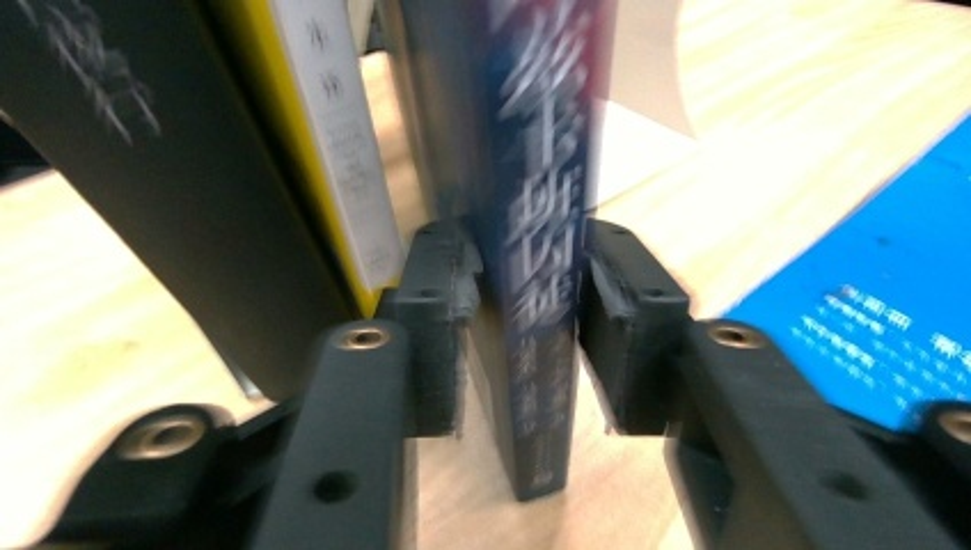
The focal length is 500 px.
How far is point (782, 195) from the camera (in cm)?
22.7
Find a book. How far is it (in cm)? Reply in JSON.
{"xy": [122, 101], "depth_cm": 9.2}
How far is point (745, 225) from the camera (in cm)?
21.5
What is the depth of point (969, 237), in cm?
15.5
